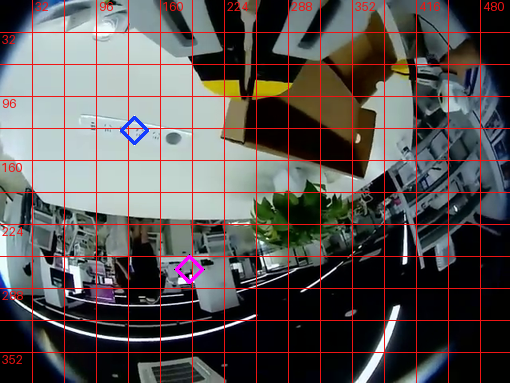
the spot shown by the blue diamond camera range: 320 millimetres
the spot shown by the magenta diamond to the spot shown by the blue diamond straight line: 5317 millimetres
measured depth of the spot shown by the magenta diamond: 4461 millimetres
